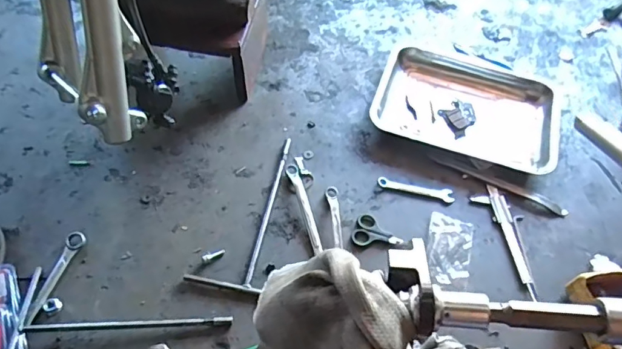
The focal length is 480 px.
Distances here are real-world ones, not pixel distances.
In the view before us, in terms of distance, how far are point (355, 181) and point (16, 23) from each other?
82.4cm

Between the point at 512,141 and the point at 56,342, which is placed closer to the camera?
the point at 56,342

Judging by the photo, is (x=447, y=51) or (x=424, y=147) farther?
(x=447, y=51)

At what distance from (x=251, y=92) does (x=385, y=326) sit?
858mm

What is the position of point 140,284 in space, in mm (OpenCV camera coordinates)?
(-261, 169, 726)

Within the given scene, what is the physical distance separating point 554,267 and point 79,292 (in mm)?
754

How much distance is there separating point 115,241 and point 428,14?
0.870 m

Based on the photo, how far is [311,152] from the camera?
0.893 m

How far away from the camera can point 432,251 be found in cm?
79.2

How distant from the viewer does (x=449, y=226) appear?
808mm

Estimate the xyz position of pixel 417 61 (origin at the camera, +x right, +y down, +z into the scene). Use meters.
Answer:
(0.230, -0.245, 1.034)

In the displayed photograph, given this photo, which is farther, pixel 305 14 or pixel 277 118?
pixel 305 14

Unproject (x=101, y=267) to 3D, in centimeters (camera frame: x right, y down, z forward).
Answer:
(-32.7, 14.4, 73.8)

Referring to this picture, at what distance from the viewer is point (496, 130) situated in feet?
3.105

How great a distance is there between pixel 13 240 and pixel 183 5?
48.2 cm

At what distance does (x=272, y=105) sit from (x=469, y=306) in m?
0.825

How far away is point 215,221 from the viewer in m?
0.799

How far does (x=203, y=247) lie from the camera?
768mm

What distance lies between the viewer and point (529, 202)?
2.824 ft

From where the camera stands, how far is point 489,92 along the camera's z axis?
3.312 ft

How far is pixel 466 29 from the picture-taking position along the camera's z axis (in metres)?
1.137

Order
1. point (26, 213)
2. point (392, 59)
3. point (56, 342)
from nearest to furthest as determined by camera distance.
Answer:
point (56, 342)
point (26, 213)
point (392, 59)

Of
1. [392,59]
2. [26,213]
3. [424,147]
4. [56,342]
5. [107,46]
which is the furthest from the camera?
[392,59]
